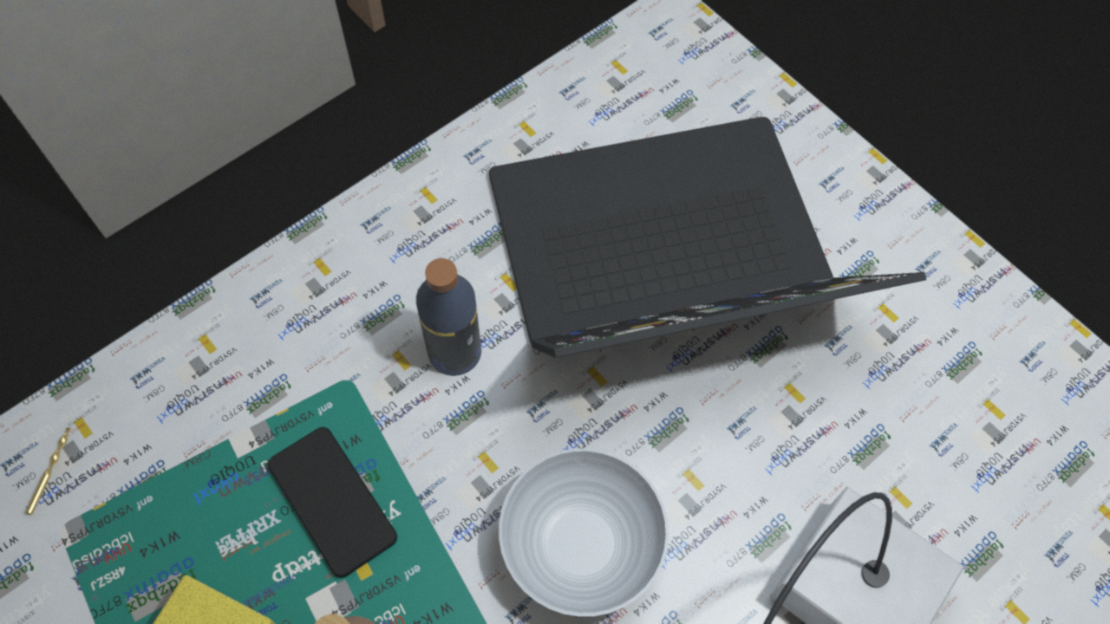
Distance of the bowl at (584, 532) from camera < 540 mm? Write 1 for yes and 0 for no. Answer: 0
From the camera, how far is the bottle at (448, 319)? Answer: 1000 mm
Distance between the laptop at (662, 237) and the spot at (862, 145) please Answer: 288 mm
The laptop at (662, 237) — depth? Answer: 1183 mm
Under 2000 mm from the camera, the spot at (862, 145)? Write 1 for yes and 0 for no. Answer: 1
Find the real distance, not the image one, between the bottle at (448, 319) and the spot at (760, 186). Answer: 433 mm
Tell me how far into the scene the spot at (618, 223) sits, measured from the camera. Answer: 1190 mm
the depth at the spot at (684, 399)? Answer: 1107 mm
